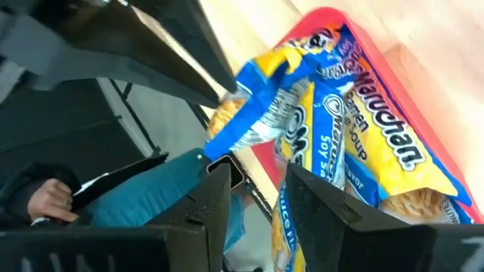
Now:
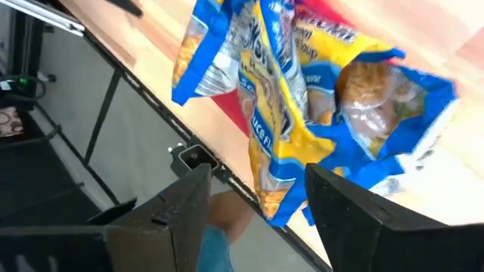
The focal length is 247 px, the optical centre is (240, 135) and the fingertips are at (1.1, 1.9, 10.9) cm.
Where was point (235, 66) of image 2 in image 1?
[275, 131]
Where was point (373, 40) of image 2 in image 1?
[443, 180]
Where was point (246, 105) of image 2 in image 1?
[278, 164]
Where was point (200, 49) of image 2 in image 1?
[239, 114]
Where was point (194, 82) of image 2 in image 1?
[229, 142]
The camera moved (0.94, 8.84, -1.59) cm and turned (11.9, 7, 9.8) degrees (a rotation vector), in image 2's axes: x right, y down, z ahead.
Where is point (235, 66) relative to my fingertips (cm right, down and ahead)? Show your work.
Match in image 1: (275, 131)
Lens distortion: small
With the camera's turn undone = (275, 131) rotated by (-11.9, -7, -9.8) degrees = (248, 179)
Disparity in y = 179 - 66 = 113 px
Pixels from centre = 179 - 135 = 44 px
Depth = (focal length · move down - pixels from centre · move ahead) / disparity = (247 · 8.84 - 44 · (-1.59)) / 113 = (2183.48 - (-69.96)) / 113 = 2253.44 / 113 = 19.9 cm
Right of the camera = (x - centre x) · depth / focal length = (235 - 240) · 19.9 / 247 = -0.4 cm
Down from the camera = (y - centre y) · depth / focal length = (66 - 135) · 19.9 / 247 = -5.6 cm
From the fingertips = (right, down, depth) - fingertips = (-0.4, -5.6, 19.9) - (1.1, 1.9, 10.9) = (-1.5, -7.5, 9.0) cm
Is that point where the fingertips would close? no
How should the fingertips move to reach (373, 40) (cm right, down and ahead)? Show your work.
Match in image 1: (443, 180)
Lens distortion: small
With the camera's turn undone = (443, 180) rotated by (-11.9, -7, -9.8) degrees = (413, 197)
Disparity in y = 197 - 40 = 157 px
Pixels from centre = 197 - 135 = 62 px
Depth = (focal length · move down - pixels from centre · move ahead) / disparity = (247 · 8.84 - 62 · (-1.59)) / 157 = (2183.48 - (-98.58)) / 157 = 2282.06 / 157 = 14.5 cm
Right of the camera ≈ 7.9 cm
Down from the camera ≈ -5.7 cm
From the fingertips = (right, down, depth) - fingertips = (7.9, -5.7, 14.5) - (1.1, 1.9, 10.9) = (6.8, -7.6, 3.6) cm
Is that point where the fingertips would close? no
